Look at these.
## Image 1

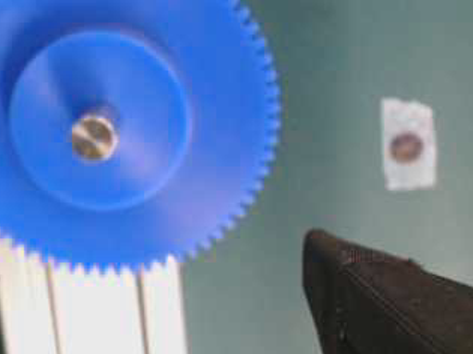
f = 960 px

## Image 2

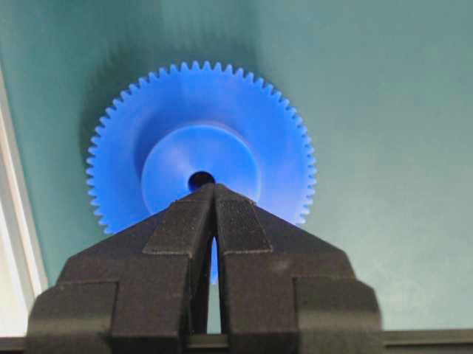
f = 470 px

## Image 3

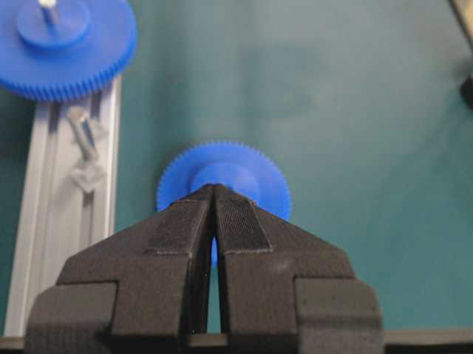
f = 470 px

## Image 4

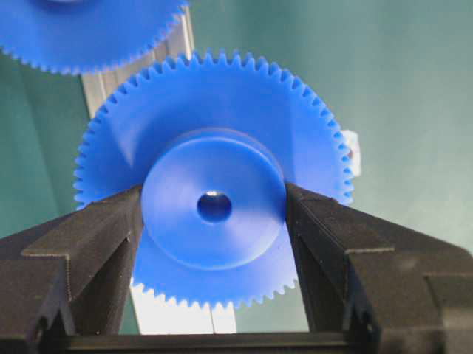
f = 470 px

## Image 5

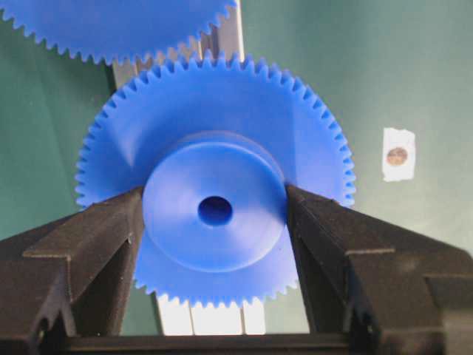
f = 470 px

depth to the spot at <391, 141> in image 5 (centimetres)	26.0
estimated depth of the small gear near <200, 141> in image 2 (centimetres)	19.7
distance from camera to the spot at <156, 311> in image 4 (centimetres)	31.3
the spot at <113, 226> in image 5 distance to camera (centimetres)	12.2
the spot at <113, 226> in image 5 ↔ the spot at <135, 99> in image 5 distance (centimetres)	5.0
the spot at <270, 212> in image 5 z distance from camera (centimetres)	15.3
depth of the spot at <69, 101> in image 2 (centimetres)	21.5
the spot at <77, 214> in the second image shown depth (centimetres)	22.7
